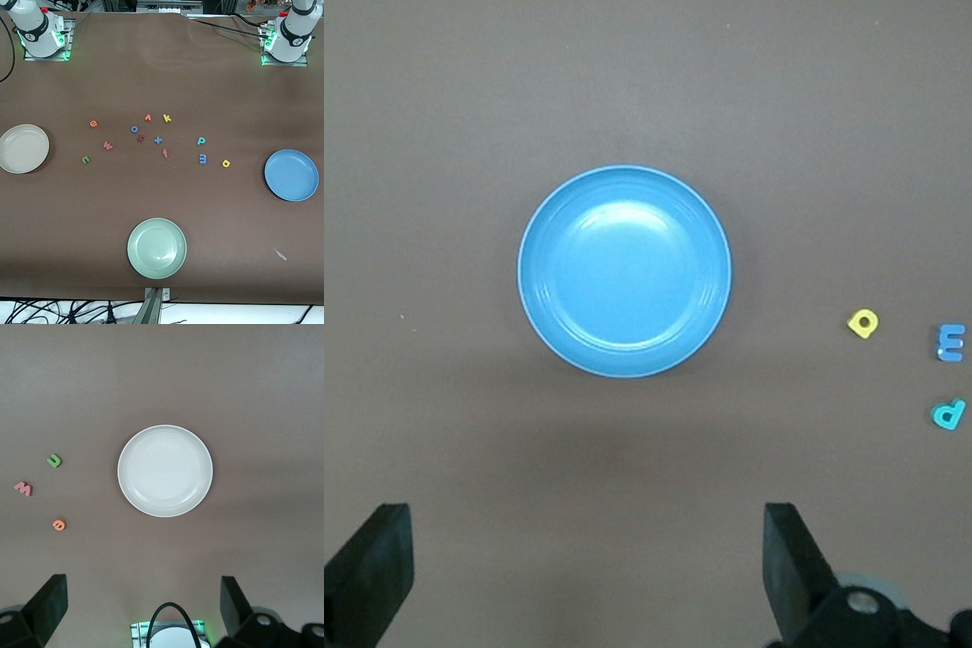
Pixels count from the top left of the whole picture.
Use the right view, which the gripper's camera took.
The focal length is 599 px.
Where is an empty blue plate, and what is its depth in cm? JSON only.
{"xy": [623, 269], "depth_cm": 57.1}
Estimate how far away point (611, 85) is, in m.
0.559
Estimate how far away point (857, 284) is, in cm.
57.6
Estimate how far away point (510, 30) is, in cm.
55.4
